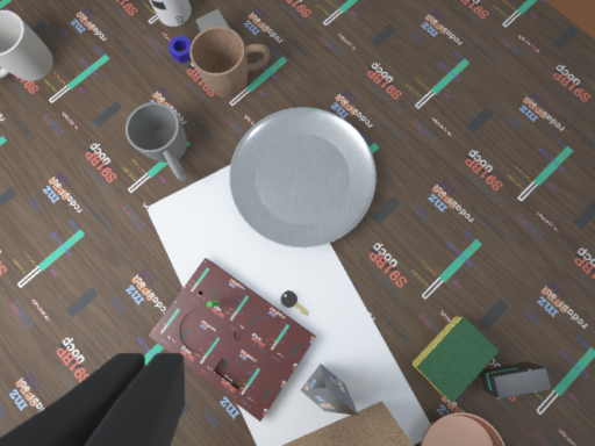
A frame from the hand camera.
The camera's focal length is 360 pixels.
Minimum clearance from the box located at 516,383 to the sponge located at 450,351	0.3 inches
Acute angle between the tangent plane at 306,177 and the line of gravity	90°
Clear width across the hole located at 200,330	2.2 inches
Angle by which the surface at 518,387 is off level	0°
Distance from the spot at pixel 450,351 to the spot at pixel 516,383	3.1 inches
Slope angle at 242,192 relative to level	23°
